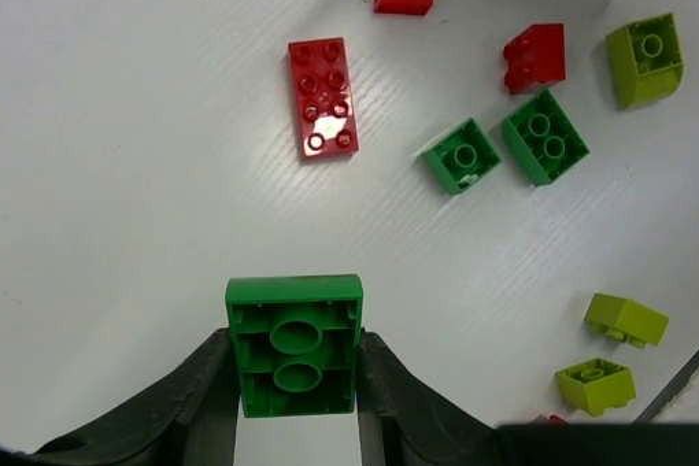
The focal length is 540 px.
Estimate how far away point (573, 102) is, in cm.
33.6
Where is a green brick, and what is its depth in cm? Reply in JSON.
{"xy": [295, 325], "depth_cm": 13.9}
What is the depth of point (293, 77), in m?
0.297
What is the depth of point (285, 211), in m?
0.319
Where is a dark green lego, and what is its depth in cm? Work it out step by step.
Pixel: (542, 139)
Endpoints: (520, 107), (564, 172)
Span in pixels = √((564 − 520)² + (172 − 107)²) = 78 px
True span ≈ 4.7 cm
Distance from the camera = focal length × true span / span in pixels = 540 × 4.7 / 78 = 32.5 cm
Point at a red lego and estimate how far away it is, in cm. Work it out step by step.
Pixel: (320, 65)
Endpoints: (316, 41), (330, 155)
Span in pixels = √((330 − 316)² + (155 − 41)²) = 115 px
True span ≈ 6.3 cm
Distance from the camera = focal length × true span / span in pixels = 540 × 6.3 / 115 = 29.6 cm
